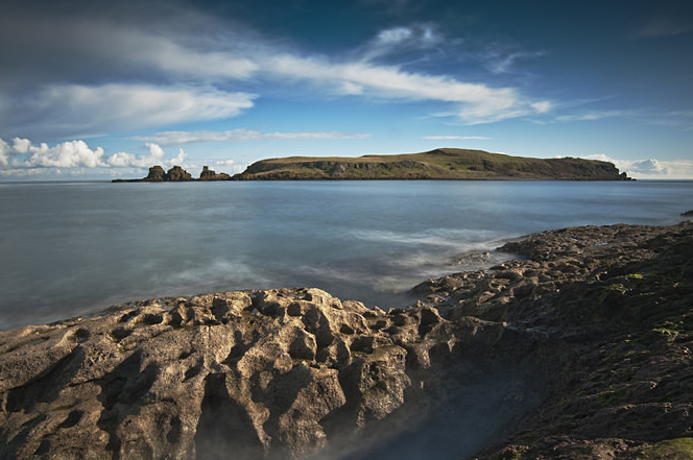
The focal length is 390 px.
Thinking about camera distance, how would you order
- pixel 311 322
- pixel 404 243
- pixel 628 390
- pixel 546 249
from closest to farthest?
pixel 628 390, pixel 311 322, pixel 546 249, pixel 404 243

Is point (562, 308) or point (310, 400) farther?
point (562, 308)

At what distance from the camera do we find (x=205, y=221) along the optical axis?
40.2 m

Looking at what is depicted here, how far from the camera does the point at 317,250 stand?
2481 cm

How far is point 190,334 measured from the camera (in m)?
6.92

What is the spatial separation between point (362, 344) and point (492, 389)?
8.22 feet

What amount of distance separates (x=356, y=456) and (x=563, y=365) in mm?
3947

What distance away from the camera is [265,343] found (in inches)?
274

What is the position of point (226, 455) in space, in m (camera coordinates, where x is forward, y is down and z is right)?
(5.81, 3.58, -1.90)

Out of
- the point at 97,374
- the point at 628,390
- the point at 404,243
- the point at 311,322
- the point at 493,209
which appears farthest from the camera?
the point at 493,209

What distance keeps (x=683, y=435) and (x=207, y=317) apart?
280 inches

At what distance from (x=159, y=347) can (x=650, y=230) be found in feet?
94.1

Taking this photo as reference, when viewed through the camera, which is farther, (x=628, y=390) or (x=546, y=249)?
(x=546, y=249)

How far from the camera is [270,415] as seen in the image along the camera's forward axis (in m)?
6.26

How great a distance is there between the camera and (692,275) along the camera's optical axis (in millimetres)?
7781

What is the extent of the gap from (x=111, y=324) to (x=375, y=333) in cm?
540

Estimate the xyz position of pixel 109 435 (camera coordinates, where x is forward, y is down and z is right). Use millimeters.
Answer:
(5483, 3132, -3613)

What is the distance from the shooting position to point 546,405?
19.7ft

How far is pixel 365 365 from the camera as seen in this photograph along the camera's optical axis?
694 cm

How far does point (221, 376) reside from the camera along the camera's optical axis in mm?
6352

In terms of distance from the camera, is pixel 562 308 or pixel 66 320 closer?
pixel 562 308

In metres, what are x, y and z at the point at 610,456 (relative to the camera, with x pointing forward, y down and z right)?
(3.64, 2.12, 2.44)

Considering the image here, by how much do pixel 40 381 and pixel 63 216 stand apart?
4700 centimetres
